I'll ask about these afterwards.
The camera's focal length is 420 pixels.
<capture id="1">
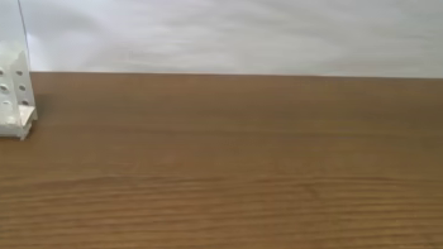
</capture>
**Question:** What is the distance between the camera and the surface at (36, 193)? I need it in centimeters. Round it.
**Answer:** Roughly 37 centimeters

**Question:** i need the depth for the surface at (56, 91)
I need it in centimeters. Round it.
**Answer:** Roughly 56 centimeters

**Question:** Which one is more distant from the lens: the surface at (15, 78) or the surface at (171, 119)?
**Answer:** The surface at (171, 119)

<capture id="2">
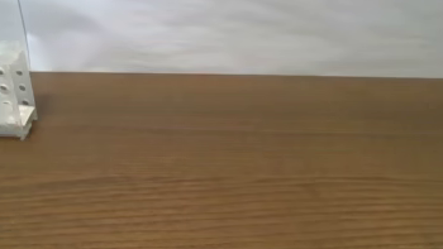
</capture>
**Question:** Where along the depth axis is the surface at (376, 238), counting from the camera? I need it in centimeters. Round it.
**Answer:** Roughly 36 centimeters

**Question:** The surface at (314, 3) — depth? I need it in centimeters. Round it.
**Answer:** Roughly 61 centimeters

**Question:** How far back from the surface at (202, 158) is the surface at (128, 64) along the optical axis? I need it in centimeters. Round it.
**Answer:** Roughly 18 centimeters

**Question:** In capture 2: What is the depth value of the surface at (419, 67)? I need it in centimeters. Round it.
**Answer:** Roughly 68 centimeters

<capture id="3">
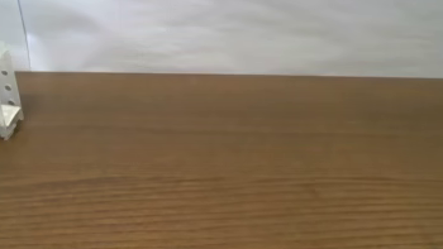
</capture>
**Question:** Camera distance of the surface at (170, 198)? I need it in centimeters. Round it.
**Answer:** Roughly 38 centimeters

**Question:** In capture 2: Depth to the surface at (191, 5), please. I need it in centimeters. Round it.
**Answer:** Roughly 59 centimeters

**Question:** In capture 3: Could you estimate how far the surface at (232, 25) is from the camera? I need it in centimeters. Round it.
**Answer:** Roughly 61 centimeters

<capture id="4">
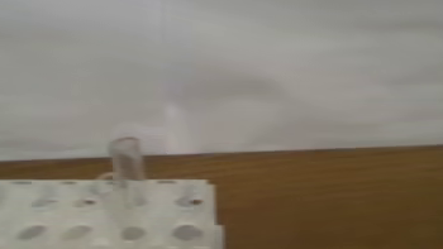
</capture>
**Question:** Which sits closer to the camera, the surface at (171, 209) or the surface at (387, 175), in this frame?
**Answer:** The surface at (171, 209)

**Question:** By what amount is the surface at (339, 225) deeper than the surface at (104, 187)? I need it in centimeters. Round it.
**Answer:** Roughly 10 centimeters

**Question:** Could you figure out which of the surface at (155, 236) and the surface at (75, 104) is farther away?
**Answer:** The surface at (75, 104)

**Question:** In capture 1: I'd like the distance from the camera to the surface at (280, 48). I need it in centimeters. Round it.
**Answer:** Roughly 64 centimeters

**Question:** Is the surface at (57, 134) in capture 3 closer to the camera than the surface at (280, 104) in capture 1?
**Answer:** Yes

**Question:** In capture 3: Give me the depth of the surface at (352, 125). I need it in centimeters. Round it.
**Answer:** Roughly 54 centimeters

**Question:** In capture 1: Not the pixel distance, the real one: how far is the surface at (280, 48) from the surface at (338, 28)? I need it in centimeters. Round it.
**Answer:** Roughly 9 centimeters

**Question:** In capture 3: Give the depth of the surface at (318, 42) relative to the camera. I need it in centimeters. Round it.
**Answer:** Roughly 64 centimeters

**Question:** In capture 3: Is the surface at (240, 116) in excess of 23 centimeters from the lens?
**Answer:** Yes

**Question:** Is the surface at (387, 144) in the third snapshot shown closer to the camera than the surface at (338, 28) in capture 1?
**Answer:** Yes

